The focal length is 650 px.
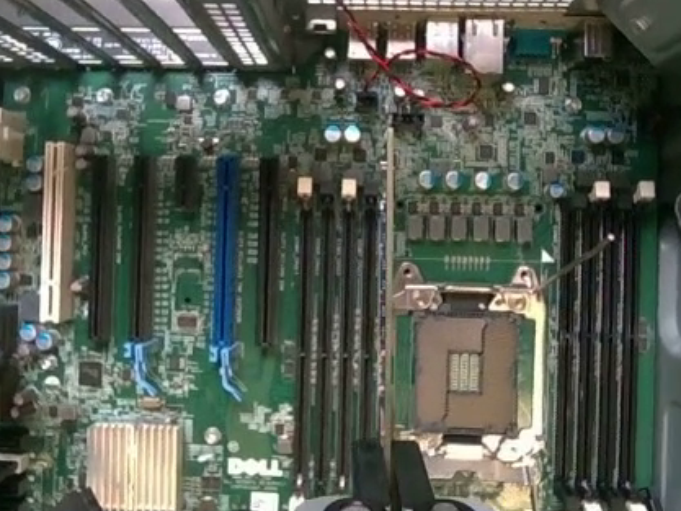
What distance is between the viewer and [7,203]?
31.7 centimetres

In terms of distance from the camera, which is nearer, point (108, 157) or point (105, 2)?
point (105, 2)

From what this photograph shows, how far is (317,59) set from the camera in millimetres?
311

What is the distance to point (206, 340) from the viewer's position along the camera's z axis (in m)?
0.32

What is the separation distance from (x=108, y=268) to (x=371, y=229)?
129 millimetres

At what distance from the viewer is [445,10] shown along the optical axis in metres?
0.27

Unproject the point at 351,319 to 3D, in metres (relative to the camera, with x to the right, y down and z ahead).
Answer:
(0.005, 0.030, 0.314)

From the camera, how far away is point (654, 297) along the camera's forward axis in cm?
31.0

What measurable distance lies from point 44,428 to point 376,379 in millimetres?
166

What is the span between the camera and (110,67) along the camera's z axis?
12.27 inches

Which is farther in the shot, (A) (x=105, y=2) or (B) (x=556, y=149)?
(B) (x=556, y=149)

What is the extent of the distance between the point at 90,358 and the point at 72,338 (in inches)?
0.52

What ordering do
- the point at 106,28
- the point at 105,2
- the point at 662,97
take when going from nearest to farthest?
the point at 105,2 → the point at 106,28 → the point at 662,97

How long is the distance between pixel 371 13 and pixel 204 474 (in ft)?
0.76

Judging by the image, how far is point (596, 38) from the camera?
28.1cm

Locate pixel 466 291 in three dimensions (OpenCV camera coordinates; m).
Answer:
(0.060, 0.017, 0.311)

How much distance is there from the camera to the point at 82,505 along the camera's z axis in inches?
10.74
